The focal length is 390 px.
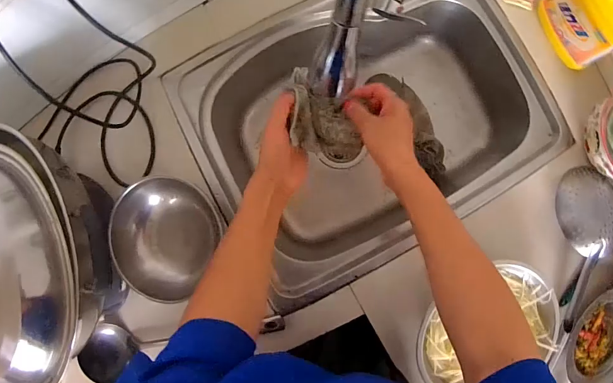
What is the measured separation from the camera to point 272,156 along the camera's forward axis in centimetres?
43.2

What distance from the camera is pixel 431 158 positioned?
72.0 cm

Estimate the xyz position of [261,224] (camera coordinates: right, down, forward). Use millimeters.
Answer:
(-48, 36, 416)

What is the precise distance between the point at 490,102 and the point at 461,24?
0.159m

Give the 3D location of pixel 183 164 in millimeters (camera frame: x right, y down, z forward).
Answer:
(-191, -41, 578)

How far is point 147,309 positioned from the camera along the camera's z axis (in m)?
0.636

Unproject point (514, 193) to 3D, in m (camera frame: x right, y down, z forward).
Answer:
(0.336, 0.006, 0.563)

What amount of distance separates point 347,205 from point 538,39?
1.595 feet

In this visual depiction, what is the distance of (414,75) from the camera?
752 mm

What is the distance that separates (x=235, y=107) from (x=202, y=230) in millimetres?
340

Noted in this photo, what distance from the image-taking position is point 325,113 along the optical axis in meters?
0.445

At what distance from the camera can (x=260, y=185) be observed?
427 mm

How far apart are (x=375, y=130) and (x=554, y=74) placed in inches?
16.22

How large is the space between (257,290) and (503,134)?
0.541 m

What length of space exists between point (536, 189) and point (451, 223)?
31.6 cm

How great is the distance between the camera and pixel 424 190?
36.8cm

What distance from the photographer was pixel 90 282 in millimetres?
372

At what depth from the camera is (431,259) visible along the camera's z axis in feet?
1.163
